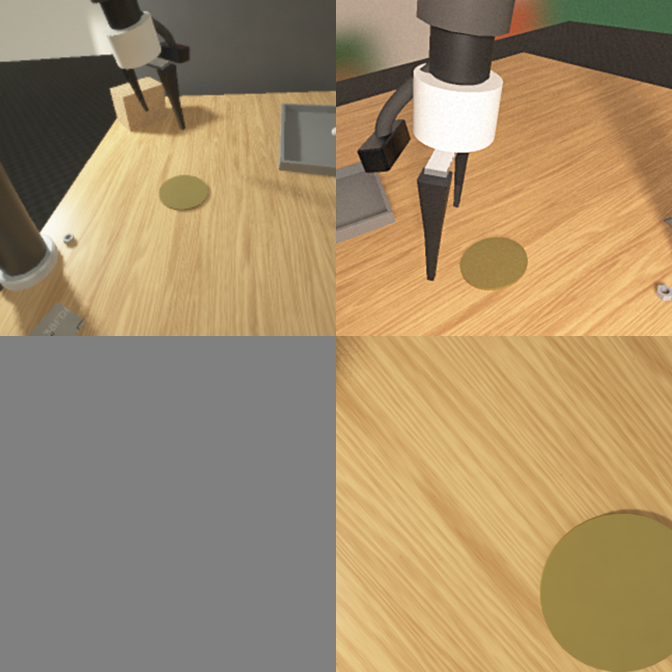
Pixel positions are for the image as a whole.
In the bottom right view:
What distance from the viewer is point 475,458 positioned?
0.215 metres

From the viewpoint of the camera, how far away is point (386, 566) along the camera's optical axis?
218mm

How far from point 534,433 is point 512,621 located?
113 mm

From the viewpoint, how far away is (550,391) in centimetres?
21.4

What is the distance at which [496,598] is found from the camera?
0.220 m

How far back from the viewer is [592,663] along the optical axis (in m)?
0.220

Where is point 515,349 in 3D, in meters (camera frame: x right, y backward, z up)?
(0.006, -0.212, 0.090)

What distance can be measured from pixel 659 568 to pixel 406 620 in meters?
0.154

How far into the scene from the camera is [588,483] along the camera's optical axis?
8.57 inches

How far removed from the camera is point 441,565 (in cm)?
21.8

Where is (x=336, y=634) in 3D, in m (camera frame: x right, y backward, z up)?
(-0.102, -0.219, -0.080)

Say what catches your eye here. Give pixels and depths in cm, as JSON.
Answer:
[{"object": "coaster", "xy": [619, 592], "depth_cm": 21.8}]

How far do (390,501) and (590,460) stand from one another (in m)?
0.121

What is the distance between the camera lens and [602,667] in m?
0.220
